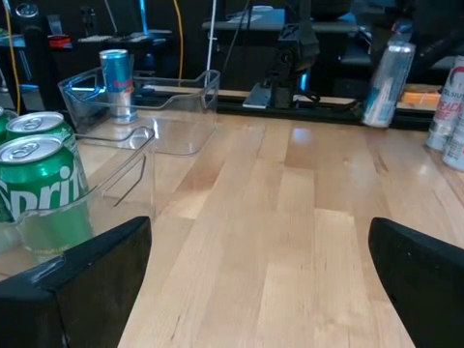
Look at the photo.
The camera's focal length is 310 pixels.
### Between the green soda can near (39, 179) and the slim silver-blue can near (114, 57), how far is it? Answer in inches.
13.6 in

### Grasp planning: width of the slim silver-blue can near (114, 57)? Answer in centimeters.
4.7 cm

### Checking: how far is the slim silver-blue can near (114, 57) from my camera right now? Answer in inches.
21.1 in

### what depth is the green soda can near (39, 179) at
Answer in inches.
10.3 in

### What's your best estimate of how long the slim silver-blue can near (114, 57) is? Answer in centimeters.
12.9 cm

